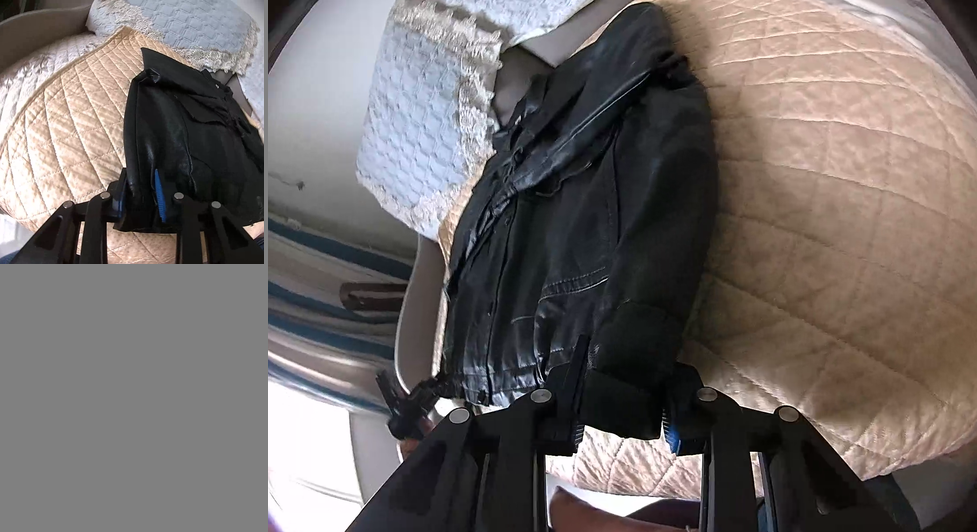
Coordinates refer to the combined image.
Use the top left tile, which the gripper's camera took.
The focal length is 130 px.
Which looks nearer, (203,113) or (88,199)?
(88,199)

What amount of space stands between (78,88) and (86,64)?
81 mm

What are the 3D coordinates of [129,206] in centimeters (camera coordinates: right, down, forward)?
(-0.3, 5.5, 8.0)

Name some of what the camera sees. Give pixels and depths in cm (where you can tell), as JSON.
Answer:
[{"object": "lace-edged white pillow", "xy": [184, 26]}, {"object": "beige quilted cover", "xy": [62, 121], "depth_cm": 12.4}, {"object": "jacket", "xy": [193, 126], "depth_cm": 18.5}]

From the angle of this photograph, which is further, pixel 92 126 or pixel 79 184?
pixel 92 126

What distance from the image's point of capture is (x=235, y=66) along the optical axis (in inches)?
14.30

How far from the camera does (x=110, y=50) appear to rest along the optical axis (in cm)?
28.0

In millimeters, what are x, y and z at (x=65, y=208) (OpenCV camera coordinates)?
(-43, 47, 60)

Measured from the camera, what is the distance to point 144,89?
19.1 centimetres

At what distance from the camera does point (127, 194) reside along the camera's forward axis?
0.085 m

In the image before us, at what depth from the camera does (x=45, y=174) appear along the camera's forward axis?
91 millimetres

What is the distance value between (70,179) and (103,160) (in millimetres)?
38

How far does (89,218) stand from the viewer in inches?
2.12

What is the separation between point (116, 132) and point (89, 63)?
168 mm

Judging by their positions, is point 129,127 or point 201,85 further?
point 201,85

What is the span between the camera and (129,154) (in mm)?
106

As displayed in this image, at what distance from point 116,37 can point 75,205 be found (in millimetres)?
416

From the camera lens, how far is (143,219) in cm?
8.0
